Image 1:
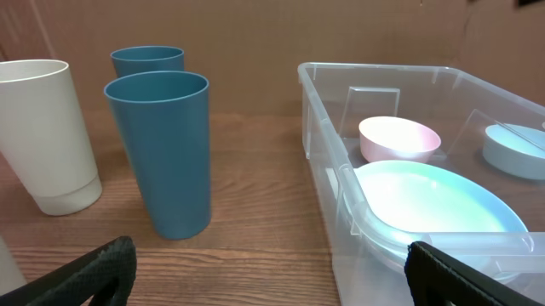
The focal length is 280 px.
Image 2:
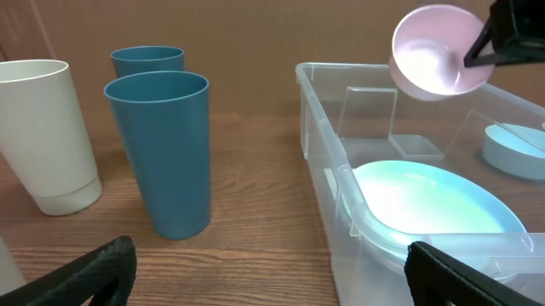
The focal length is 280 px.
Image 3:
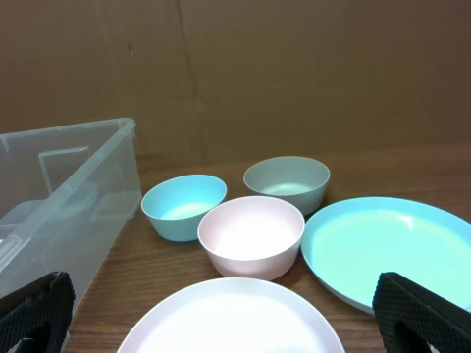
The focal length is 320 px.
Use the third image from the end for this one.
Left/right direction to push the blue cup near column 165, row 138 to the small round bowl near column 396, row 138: right.
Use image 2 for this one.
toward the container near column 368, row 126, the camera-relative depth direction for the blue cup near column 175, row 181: farther
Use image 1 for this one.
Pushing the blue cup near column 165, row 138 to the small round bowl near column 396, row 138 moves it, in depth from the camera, farther
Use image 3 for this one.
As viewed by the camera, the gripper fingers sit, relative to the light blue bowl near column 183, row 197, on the right.
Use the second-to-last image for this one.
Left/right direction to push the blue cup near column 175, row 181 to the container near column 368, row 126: right.
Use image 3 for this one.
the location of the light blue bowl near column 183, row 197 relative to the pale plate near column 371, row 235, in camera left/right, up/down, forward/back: 0.236 m left, 0.037 m up and 0.124 m forward
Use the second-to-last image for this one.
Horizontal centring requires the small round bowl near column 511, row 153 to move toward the left.
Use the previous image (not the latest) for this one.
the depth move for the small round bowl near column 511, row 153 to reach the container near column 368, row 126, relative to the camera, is farther
